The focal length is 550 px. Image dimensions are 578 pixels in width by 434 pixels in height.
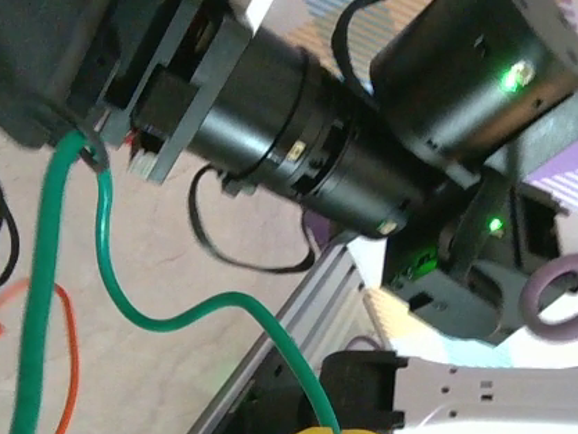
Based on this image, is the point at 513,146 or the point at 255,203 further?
the point at 255,203

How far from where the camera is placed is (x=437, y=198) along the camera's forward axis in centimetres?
22.3

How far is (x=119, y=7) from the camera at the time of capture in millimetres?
155

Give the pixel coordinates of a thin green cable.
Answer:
(38, 336)

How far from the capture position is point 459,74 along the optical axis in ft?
0.57

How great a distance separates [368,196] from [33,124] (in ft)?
0.39

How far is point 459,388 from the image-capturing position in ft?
1.25

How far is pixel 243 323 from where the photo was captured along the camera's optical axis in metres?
0.51

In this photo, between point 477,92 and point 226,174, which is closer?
point 477,92

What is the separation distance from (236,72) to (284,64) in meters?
0.02

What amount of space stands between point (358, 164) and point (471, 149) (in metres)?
0.04

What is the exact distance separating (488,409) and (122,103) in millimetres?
319

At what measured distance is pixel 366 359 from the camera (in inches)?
16.49

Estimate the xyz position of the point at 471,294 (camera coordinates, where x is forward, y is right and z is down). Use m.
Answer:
(0.220, 0.076, 0.032)

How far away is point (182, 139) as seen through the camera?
17.5 centimetres

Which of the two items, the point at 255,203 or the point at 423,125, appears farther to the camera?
the point at 255,203

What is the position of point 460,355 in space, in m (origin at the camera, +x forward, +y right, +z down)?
(0.736, 0.241, 0.194)

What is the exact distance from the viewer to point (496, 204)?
205mm
